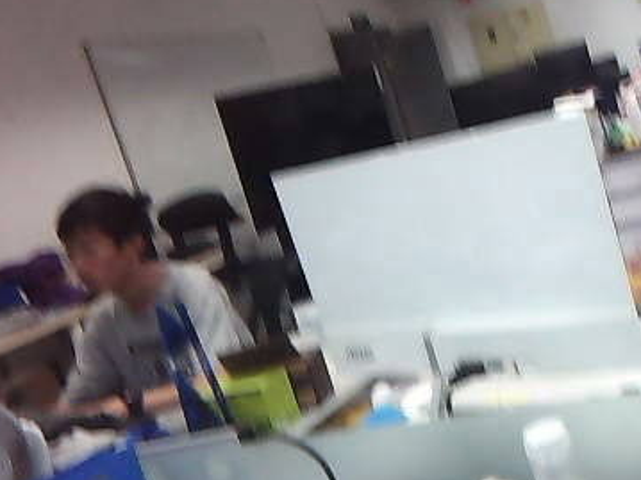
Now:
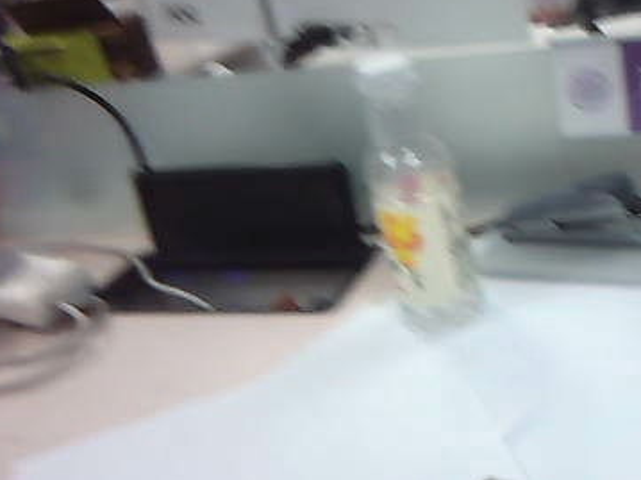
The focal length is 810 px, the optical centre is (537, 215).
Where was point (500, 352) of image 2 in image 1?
out of view
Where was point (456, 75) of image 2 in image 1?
[592, 414]
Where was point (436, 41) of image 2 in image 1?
[569, 372]
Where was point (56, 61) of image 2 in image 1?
[257, 402]
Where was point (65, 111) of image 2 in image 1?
[277, 459]
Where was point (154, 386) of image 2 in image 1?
out of view
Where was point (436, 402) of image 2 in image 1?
out of view
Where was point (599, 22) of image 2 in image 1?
out of view
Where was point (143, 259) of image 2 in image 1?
out of view
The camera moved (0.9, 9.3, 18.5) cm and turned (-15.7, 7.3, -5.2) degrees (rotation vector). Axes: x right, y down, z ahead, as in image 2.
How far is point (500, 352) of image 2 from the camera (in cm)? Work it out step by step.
Same point in image 1: out of view, so can't triangulate
Estimated depth ~ 58.5 cm
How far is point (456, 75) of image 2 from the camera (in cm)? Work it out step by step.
Same point in image 1: (592, 414)
Lens distortion: small
Corrected for the turn = (592, 414) rotated by (15.7, -7.3, 5.2) degrees = (480, 188)
Disparity in y = 188 - 75 = 113 px
Pixels from centre = 188 - 215 = -27 px
Depth = (focal length * move down - pixels from centre * move ahead) / disparity = (810 * 9.3 - (-27) * 18.5) / 113 = (7533 - (-499.5)) / 113 = 8032.5 / 113 = 71.1 cm
